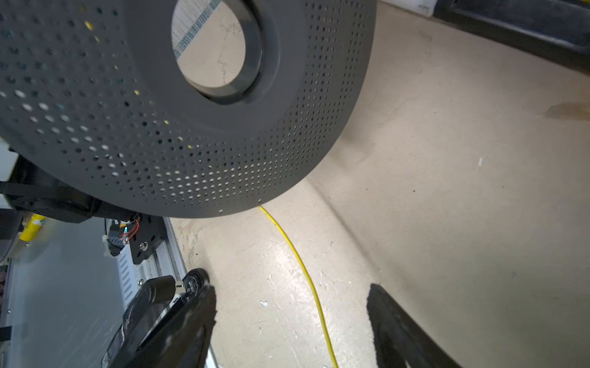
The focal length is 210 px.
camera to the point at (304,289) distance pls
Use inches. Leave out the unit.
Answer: 8.0
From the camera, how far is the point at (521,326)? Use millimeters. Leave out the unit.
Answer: 134
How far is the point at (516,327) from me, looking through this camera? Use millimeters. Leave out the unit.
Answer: 135
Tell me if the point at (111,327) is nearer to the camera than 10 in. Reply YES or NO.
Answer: NO
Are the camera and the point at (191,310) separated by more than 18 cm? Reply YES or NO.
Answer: NO
